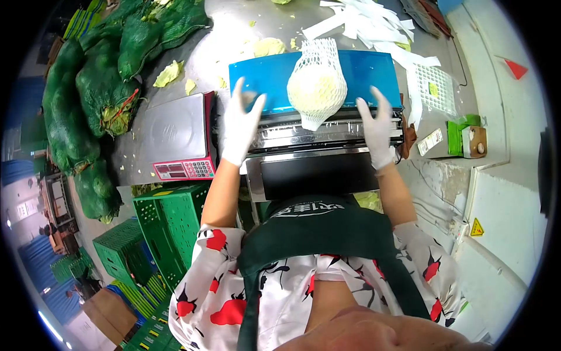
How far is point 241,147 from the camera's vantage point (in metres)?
0.36

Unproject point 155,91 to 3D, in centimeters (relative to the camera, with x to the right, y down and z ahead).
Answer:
(-57.0, -38.9, 63.1)

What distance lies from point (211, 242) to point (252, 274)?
0.10 meters

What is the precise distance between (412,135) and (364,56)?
342 mm

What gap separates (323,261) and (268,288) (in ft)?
0.25

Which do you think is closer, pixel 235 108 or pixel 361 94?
pixel 235 108

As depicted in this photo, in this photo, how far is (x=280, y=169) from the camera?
21.37 inches

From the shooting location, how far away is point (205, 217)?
0.37m

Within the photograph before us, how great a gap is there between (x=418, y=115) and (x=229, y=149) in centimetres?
67.7

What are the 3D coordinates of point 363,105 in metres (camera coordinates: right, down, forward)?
(0.172, -0.138, 0.313)

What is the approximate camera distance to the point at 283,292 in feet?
0.59

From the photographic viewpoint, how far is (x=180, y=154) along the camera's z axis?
0.56m

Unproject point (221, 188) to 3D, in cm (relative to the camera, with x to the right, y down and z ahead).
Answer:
(-11.5, 2.9, 36.2)

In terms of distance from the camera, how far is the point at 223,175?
367mm

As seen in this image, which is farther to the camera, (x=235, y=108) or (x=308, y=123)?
(x=308, y=123)

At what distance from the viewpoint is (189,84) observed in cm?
60.8

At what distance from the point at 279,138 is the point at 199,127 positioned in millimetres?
270

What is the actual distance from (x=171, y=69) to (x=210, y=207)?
677 mm

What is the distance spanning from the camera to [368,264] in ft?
0.62

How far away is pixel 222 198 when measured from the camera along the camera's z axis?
1.181 feet
